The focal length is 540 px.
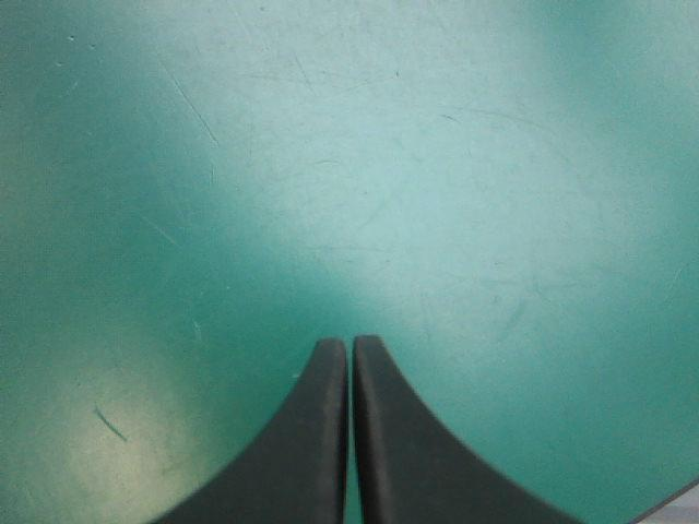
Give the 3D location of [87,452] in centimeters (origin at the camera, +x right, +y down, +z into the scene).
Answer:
(-11.3, 9.5, 23.9)

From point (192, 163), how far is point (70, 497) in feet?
0.51

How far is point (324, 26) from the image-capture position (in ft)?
0.84

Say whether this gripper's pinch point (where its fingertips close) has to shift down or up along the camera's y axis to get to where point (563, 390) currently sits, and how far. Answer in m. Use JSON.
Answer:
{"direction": "down", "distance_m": 0.038}

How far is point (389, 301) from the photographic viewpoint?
246 millimetres

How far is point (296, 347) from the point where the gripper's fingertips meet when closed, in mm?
128

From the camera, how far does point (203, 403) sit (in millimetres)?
241

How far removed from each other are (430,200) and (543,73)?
0.08m

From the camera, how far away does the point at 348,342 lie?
244 millimetres

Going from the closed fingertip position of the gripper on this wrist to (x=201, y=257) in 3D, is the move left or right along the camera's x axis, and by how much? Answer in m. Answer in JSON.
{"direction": "left", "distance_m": 0.067}

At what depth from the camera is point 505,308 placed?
246 mm

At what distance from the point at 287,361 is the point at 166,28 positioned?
0.17 metres

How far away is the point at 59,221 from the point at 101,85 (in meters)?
0.07

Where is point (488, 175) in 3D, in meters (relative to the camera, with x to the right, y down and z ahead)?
(0.067, -0.028, 0.251)

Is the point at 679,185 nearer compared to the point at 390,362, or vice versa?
the point at 390,362

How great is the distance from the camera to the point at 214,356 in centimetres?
24.3

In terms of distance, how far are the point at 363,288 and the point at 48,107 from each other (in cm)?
16.8

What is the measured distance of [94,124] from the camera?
0.826 feet

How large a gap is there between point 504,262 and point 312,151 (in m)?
0.10

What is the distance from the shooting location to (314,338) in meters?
0.24

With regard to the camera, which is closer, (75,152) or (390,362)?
(390,362)

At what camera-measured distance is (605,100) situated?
25.5 cm

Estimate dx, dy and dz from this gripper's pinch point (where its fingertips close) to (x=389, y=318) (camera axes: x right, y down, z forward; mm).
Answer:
(19, 6, 125)

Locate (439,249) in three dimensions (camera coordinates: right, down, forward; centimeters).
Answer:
(4.3, 0.7, 24.8)
